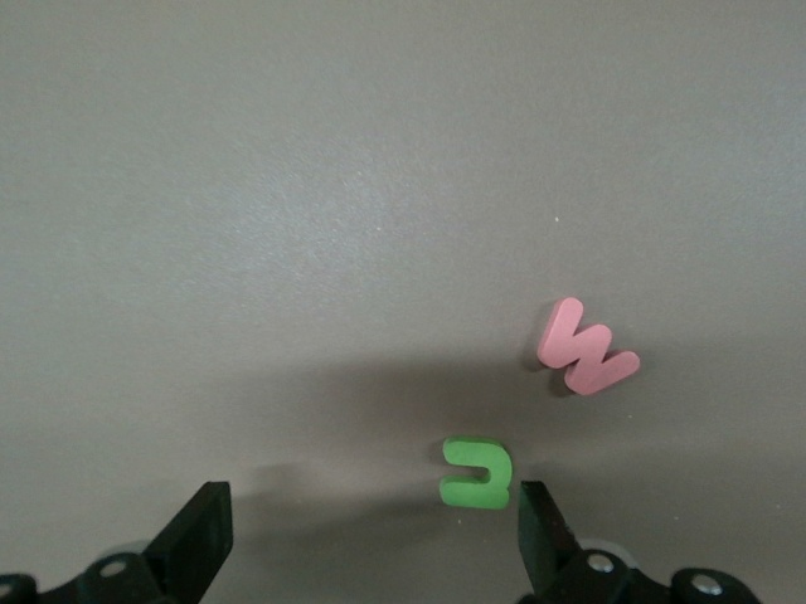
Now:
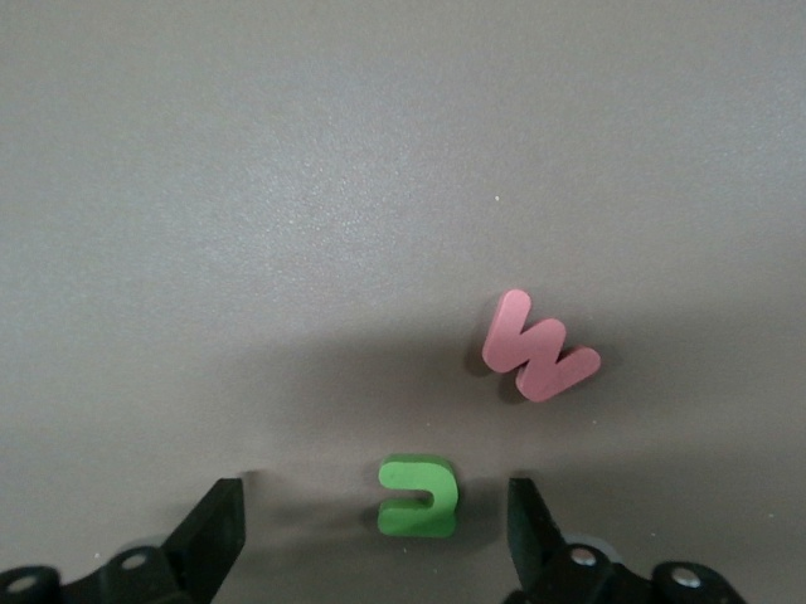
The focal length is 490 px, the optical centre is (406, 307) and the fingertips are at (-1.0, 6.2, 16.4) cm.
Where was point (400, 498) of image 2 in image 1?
[460, 474]
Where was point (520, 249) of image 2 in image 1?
[574, 264]
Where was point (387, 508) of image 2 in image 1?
[449, 482]
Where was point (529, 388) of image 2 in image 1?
[577, 383]
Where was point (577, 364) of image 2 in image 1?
[620, 365]
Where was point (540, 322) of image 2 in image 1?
[590, 327]
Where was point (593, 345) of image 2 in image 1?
[634, 349]
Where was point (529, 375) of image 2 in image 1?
[578, 372]
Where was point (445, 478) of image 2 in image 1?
[501, 458]
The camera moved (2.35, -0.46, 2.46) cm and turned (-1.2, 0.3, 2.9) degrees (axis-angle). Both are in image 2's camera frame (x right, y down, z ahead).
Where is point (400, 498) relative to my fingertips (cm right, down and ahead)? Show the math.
In image 1: (460, 474)
Lens distortion: small
Without the rotation = (460, 474) rotated by (1.2, -0.3, -2.9) degrees = (465, 460)
Disparity in x = 465 - 400 = 65 px
Pixels from centre = 465 - 406 = 59 px
Depth = (focal length * move right - pixels from centre * move ahead) / disparity = (490 * 2.35 - 59 * 2.46) / 65 = (1151.5 - 145.14) / 65 = 1006.36 / 65 = 15.5 cm
Right of the camera = (x - centre x) * depth / focal length = (400 - 406) * 15.5 / 490 = -0.2 cm
Down from the camera = (y - centre y) * depth / focal length = (498 - 307) * 15.5 / 490 = 6.0 cm
From the fingertips = (right, down, depth) - fingertips = (-0.2, 6.0, 15.5) - (-1.0, 6.2, 16.4) = (0.8, -0.2, -0.9) cm
Between the fingers? yes
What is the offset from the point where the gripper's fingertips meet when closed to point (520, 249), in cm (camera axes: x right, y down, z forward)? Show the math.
In image 1: (574, 264)
Lens distortion: small
Without the rotation = (574, 264) rotated by (1.2, -0.3, -2.9) degrees = (569, 245)
Disparity in x = 569 - 520 = 49 px
Pixels from centre = 569 - 406 = 163 px
Depth = (focal length * move right - pixels from centre * move ahead) / disparity = (490 * 2.35 - 163 * 2.46) / 49 = (1151.5 - 400.98) / 49 = 750.52 / 49 = 15.3 cm
Right of the camera = (x - centre x) * depth / focal length = (520 - 406) * 15.3 / 490 = 3.6 cm
Down from the camera = (y - centre y) * depth / focal length = (249 - 307) * 15.3 / 490 = -1.8 cm
From the fingertips = (right, down, depth) - fingertips = (3.6, -1.8, 15.3) - (-1.0, 6.2, 16.4) = (4.6, -8.0, -1.1) cm
Between the fingers? no
